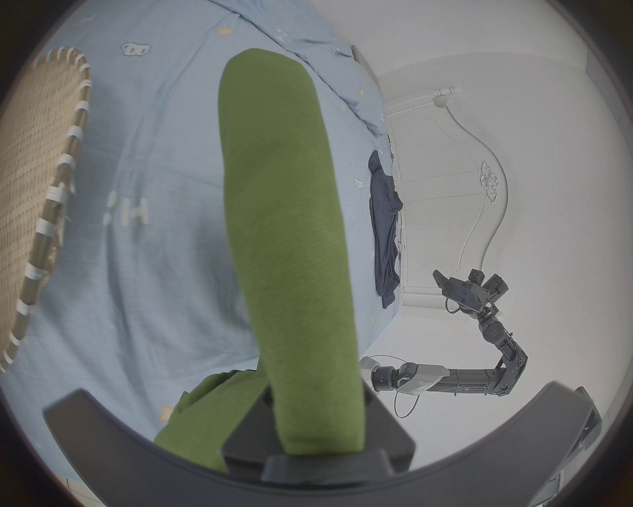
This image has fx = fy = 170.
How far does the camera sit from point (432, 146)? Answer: 31.4 inches
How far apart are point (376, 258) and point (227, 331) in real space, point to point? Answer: 21.4 inches
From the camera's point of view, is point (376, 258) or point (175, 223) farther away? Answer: point (376, 258)
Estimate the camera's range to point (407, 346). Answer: 34.5 inches
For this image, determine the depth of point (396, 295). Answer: 32.9 inches
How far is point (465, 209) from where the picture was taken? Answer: 27.8 inches
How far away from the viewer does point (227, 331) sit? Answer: 7.7 inches
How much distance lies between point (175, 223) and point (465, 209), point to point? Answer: 43.7 inches
